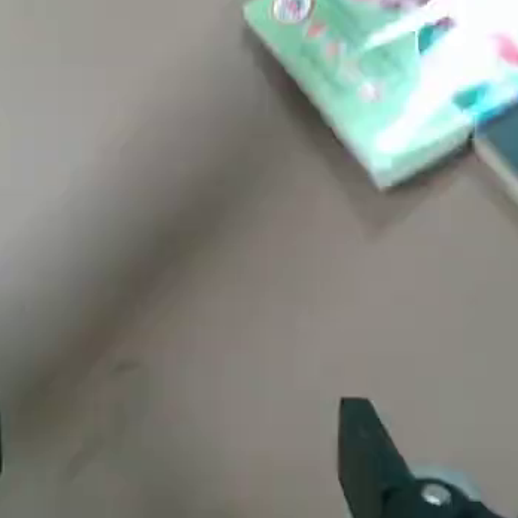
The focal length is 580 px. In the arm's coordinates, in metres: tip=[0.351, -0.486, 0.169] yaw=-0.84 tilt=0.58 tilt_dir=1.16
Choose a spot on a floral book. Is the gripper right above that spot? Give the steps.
Floral book: at (466, 0)
Where the gripper would land: (278, 432)
Error right in the image ≈ 0.132 m
Error up in the image ≈ 0.249 m
Image right, in the arm's axes = (cos(yaw), sin(yaw)) = (cos(-0.84), sin(-0.84)) = (0.667, -0.745)
Image up, in the arm's axes = (-sin(yaw), cos(yaw)) = (0.745, 0.667)
Move = error right × image right + error up × image up = 0.132 × (0.667, -0.745) + 0.249 × (0.745, 0.667) = (0.274, 0.068) m
Goal = tip + move = (0.351, -0.486) + (0.274, 0.068) = (0.625, -0.418) m
Distance to move = √(0.274² + 0.068²) = 0.282 m
Lined up (within 0.02 m)? 0.282 ≥ 0.02, so no
